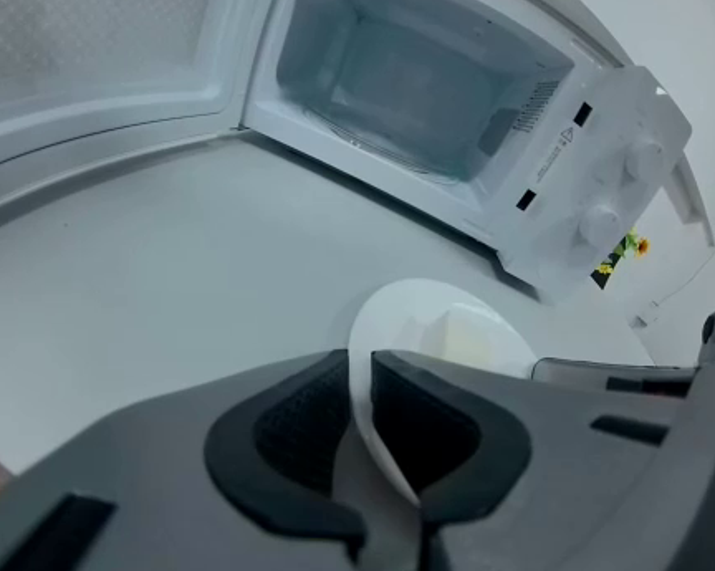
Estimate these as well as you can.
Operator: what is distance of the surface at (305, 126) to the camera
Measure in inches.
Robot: The camera is 8.9 in from the surface at (305, 126).
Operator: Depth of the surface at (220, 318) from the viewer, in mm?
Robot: It's 122 mm away.
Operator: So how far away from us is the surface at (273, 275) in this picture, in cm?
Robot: Roughly 15.2 cm.
